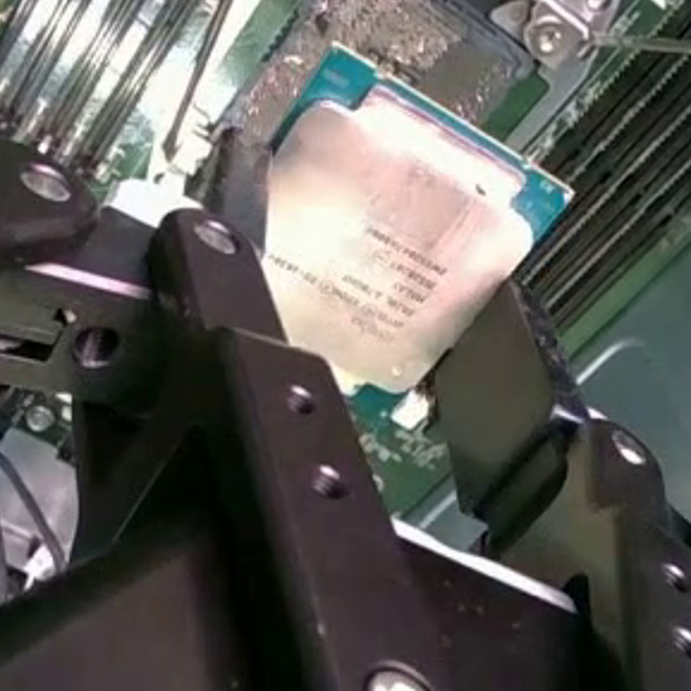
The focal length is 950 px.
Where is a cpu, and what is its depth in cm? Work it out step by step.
Pixel: (410, 245)
Edges: (270, 154), (485, 301)
Size in the image = √((485 - 270)² + (301 - 154)²) = 260 px
Physical size ≈ 4.4 cm
Depth = focal length · physical size / size in the image = 950 · 4.4 / 260 = 16.1 cm
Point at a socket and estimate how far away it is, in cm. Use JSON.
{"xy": [426, 13], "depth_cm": 21.0}
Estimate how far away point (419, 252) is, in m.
0.153
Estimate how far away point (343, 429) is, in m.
0.089
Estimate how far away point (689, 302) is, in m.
0.235
